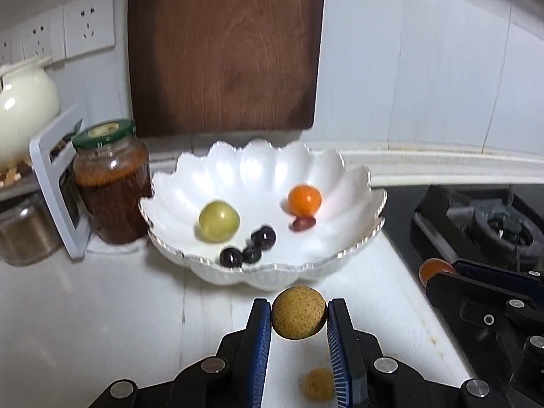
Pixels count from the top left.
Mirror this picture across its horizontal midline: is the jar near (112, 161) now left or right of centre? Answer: Left.
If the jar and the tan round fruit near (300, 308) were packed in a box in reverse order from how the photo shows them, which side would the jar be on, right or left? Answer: Right.
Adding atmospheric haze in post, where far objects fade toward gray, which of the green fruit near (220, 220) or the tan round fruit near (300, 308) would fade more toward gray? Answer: The green fruit.
